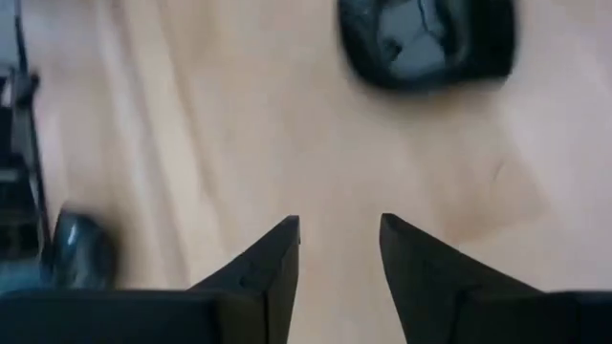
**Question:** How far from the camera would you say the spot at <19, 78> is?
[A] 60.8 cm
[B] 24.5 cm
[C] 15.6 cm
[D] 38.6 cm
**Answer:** [D] 38.6 cm

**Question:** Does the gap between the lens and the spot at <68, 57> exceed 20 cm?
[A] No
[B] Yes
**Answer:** [B] Yes

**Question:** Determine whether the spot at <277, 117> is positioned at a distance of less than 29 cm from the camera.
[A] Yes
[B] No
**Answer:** [A] Yes

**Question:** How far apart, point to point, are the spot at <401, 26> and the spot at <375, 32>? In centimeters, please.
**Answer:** 1.4 cm

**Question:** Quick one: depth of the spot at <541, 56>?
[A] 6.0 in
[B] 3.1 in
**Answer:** [A] 6.0 in

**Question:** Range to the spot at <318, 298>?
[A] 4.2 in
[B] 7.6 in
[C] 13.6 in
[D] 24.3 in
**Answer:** [B] 7.6 in

